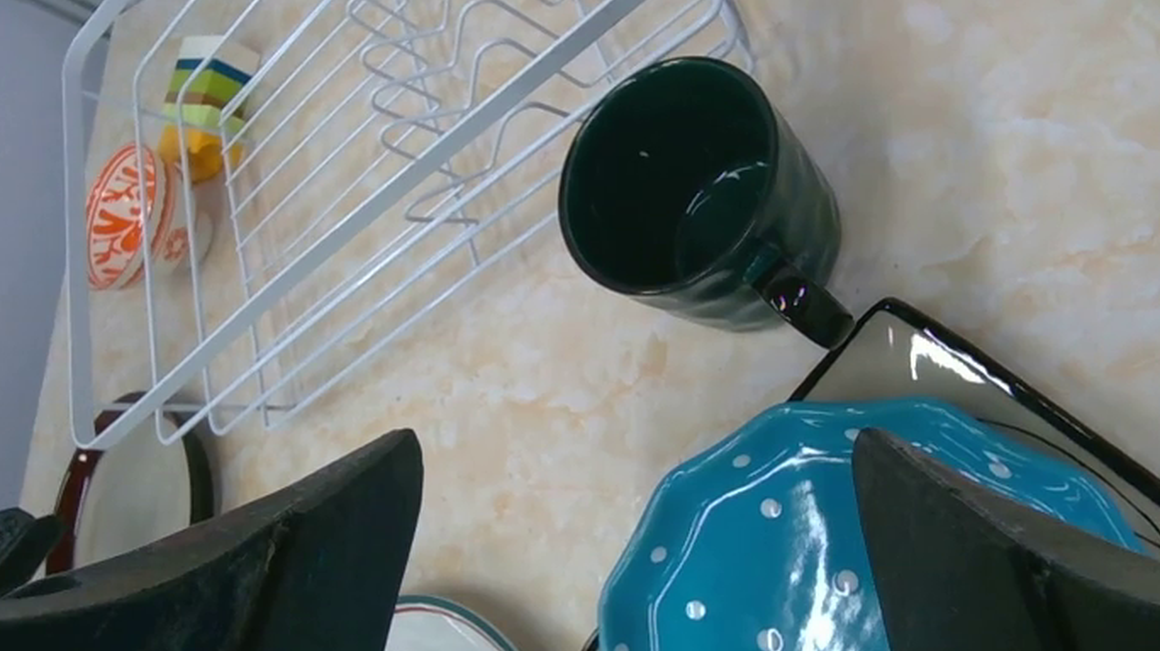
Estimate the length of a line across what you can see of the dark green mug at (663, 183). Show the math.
Physical span ≈ 10.9 cm
Edges: (565, 165), (839, 216)
Apparent span = sqrt((839 - 565)^2 + (216 - 165)^2) = 279 px
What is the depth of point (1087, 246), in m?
0.261
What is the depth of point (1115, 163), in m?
0.262
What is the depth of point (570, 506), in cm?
35.4
